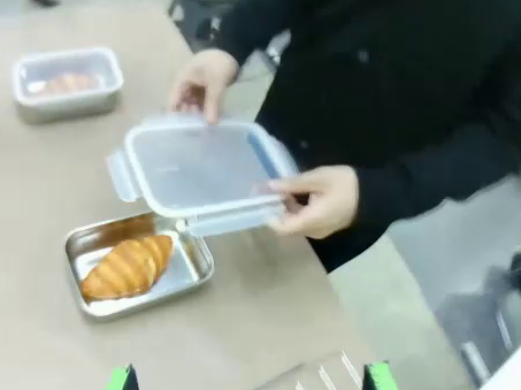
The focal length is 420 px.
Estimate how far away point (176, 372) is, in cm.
52.1
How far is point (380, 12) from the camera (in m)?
0.464
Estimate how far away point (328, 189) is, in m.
0.493
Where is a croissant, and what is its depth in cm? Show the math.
Pixel: (128, 270)
Endpoints: (87, 275), (168, 261)
Apparent size = sqrt((168 - 87)^2 + (275 - 261)^2) = 82 px
Physical size: about 11.2 cm
Depth = focal length * physical size / apparent size = 420 * 11.2 / 82 = 57.4 cm
